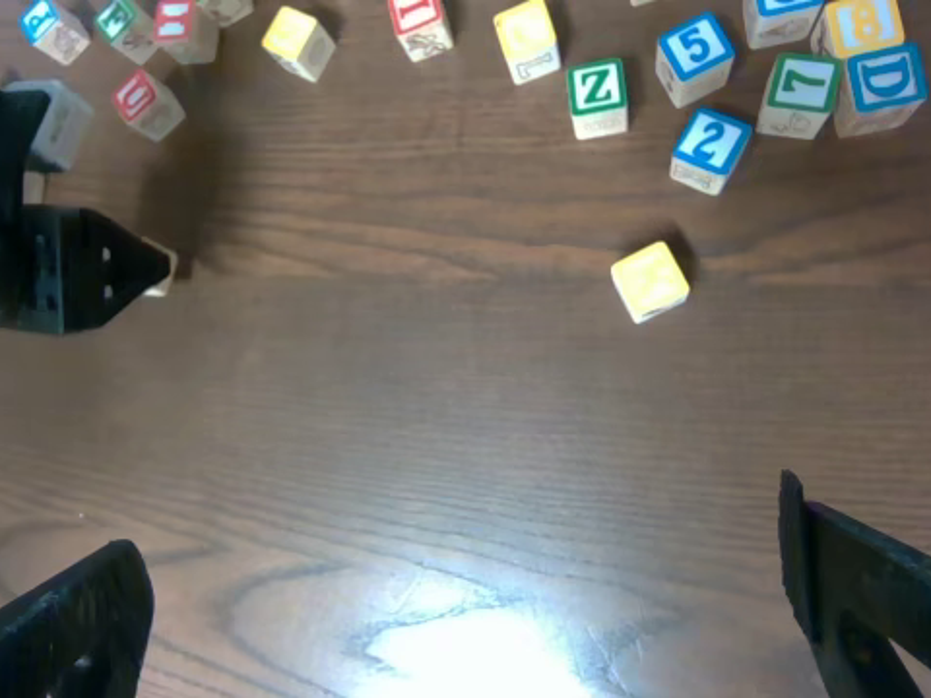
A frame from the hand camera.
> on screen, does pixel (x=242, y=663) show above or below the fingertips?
below
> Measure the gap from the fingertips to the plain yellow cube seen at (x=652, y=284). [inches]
10.2 in
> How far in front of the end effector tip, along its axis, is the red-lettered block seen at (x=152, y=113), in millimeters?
386 mm
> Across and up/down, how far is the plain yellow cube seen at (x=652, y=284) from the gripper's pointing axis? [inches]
right by 4.1 in, down by 1.3 in
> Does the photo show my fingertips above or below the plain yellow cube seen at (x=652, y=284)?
below
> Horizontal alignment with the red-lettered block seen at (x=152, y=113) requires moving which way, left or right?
left
